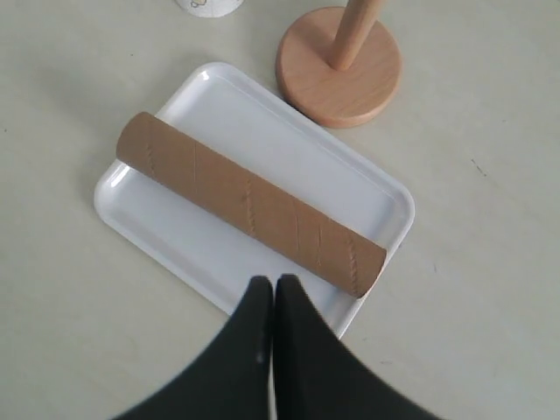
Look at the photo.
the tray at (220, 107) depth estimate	0.44 meters
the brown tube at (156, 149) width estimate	0.05 meters
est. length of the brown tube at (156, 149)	0.25 meters
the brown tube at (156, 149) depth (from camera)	0.37 meters
